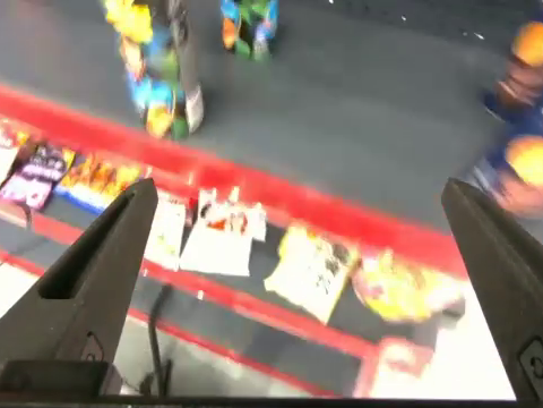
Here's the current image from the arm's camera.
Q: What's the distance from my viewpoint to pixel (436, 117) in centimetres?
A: 41.2
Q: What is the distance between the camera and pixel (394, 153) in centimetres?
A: 37.9
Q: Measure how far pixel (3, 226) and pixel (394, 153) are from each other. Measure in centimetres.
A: 131.3
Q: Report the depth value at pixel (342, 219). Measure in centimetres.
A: 35.3
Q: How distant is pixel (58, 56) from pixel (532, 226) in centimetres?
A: 54.5
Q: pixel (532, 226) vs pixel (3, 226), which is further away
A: pixel (3, 226)
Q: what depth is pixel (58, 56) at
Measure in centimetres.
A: 45.3
